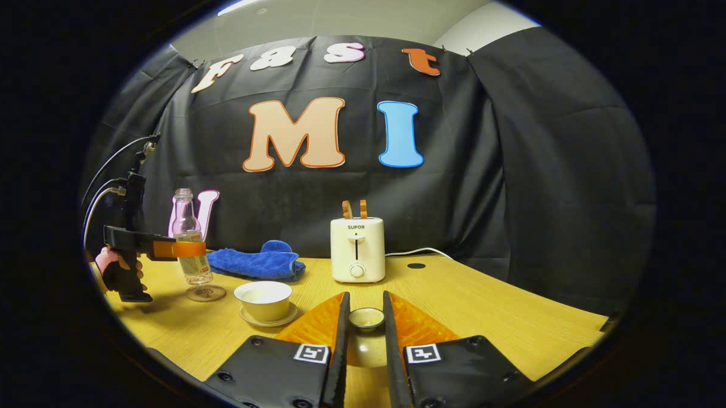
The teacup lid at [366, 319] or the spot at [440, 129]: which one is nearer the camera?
teacup lid at [366, 319]
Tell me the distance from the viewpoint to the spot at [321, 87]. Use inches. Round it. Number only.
26
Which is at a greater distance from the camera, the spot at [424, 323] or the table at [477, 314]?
table at [477, 314]
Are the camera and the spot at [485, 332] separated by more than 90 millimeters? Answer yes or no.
yes
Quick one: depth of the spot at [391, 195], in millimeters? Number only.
675
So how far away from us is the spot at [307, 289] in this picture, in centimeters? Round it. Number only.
38
